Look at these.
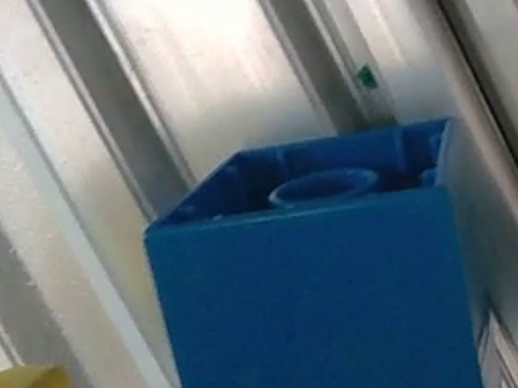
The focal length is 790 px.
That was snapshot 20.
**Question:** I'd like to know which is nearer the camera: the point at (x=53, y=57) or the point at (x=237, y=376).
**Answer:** point at (x=237, y=376)

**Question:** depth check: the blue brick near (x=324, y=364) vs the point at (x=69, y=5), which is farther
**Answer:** point at (x=69, y=5)

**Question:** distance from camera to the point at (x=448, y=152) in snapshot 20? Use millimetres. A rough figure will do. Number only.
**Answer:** 86

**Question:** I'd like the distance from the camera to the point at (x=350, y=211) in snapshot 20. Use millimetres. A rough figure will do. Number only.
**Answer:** 79

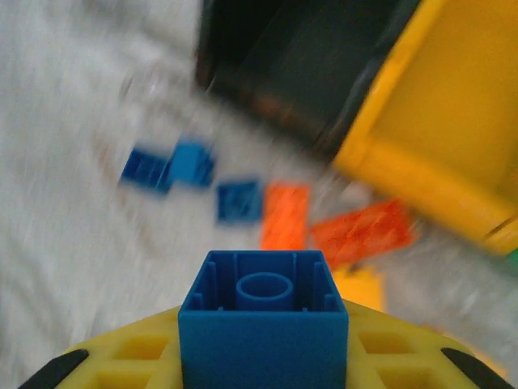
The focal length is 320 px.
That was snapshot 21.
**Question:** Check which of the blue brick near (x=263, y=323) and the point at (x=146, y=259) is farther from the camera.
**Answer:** point at (x=146, y=259)

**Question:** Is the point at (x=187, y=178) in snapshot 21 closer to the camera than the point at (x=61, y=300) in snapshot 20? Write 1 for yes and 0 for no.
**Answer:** 0

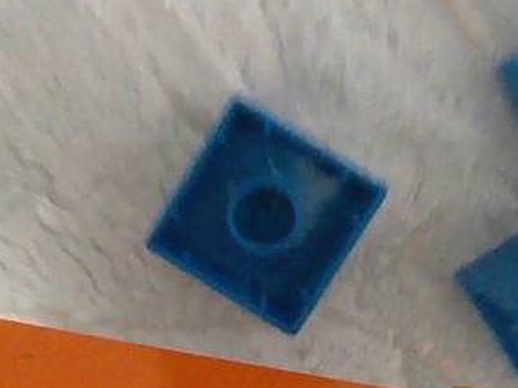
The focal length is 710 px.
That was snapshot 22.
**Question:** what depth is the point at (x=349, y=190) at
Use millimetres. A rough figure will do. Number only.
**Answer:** 131

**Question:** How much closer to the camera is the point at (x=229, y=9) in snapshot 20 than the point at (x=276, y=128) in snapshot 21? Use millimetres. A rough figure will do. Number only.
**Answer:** 122

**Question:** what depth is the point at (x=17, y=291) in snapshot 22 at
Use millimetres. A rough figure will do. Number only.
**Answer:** 148

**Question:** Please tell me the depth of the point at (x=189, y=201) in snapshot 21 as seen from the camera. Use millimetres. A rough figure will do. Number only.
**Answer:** 253

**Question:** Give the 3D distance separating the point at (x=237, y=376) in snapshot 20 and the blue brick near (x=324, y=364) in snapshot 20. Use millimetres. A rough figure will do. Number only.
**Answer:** 10

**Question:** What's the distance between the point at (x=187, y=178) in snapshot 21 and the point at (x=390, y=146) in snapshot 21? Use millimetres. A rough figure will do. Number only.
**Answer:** 137

